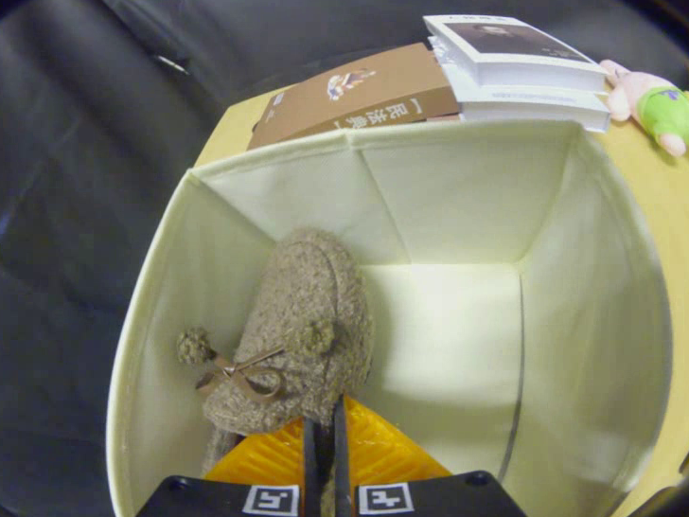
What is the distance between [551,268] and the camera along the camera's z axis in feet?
0.485

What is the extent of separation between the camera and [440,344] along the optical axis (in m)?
0.209

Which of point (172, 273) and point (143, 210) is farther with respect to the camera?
point (143, 210)

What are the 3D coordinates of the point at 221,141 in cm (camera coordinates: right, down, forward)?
(-21.9, -25.1, 50.2)

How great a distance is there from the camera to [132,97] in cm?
49.2

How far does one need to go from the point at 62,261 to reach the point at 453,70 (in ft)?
2.319

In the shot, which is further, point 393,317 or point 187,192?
point 393,317

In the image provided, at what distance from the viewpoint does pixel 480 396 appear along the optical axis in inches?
7.20

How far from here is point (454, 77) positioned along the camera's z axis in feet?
0.840

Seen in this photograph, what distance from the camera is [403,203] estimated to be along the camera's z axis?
0.539 ft

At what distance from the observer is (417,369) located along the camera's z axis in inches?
8.18

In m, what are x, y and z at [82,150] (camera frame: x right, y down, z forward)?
(-0.522, -0.273, 0.424)

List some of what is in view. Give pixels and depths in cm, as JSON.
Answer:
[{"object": "brown fuzzy shoe", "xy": [307, 319], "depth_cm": 13.2}, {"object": "brown book", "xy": [359, 97], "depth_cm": 30.3}, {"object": "open cream fabric storage box", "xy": [572, 310], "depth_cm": 11.8}]

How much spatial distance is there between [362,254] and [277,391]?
14.7 centimetres

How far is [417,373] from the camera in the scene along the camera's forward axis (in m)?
0.207

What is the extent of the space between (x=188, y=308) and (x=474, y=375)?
191 mm

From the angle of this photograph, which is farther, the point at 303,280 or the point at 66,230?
the point at 66,230

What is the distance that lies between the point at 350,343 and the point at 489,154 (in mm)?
114
